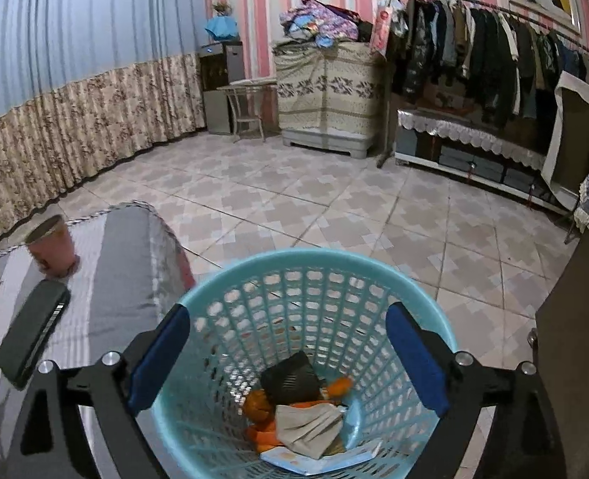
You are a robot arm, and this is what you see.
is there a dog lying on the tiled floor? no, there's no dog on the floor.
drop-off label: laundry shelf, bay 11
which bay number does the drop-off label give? bay 11
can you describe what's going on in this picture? a gripper with blue pads is held over a teal plastic basket with a few items in it, in a tiled room with clothes hanging on a rack at the back.
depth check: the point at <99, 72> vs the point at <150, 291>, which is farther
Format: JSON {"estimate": "point at <99, 72>"}
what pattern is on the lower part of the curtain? a floral pattern
